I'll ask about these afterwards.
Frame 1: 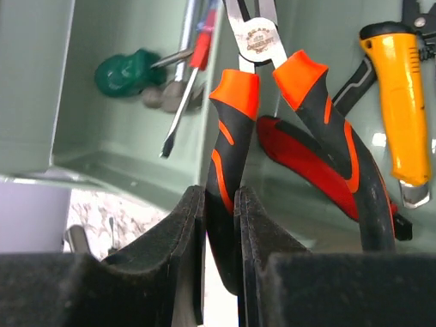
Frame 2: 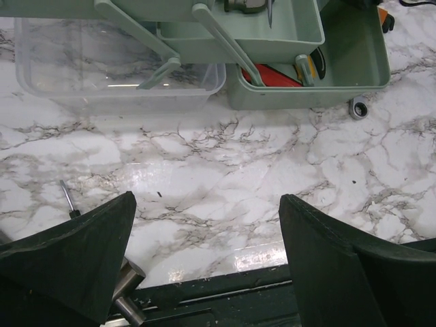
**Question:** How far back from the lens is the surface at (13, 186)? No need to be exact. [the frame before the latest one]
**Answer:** About 23 inches

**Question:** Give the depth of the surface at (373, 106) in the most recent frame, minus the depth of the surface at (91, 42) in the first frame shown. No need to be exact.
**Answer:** 8 inches

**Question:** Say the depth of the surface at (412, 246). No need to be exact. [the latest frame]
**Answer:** About 18 inches

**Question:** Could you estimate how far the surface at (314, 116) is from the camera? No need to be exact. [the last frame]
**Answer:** About 18 inches

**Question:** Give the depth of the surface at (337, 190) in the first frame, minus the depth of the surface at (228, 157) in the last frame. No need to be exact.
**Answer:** -5 inches

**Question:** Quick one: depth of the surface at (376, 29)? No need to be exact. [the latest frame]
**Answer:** About 14 inches

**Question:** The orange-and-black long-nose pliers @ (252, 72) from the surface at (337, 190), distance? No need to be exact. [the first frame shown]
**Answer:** About 7 inches

